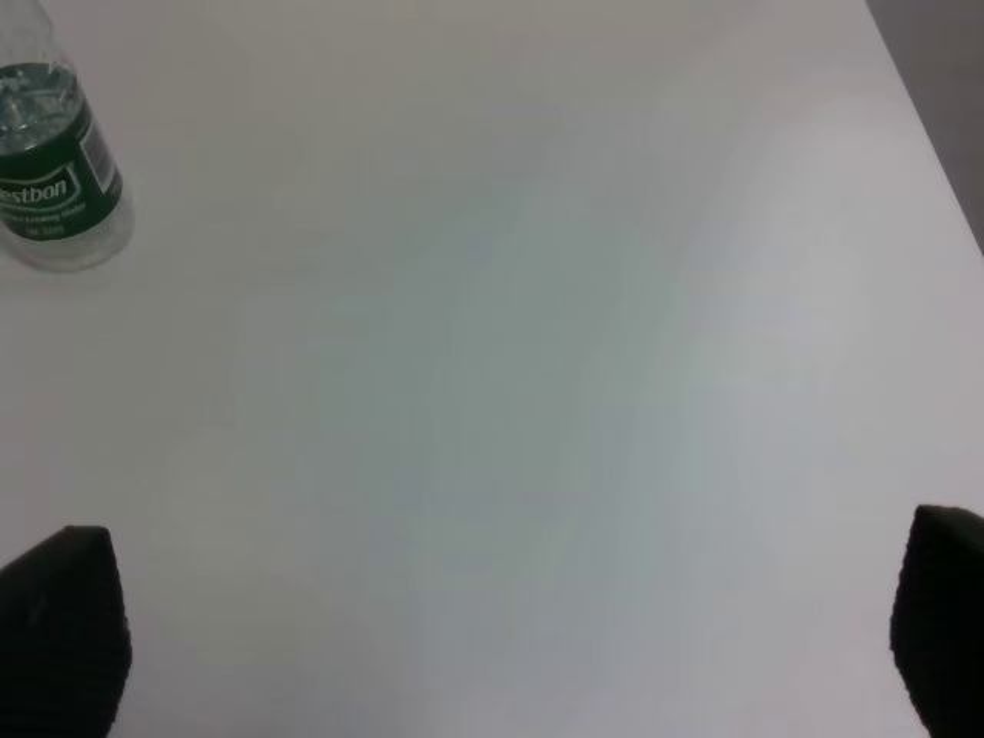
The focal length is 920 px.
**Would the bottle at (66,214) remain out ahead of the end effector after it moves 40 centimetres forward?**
no

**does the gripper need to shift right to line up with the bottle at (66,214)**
no

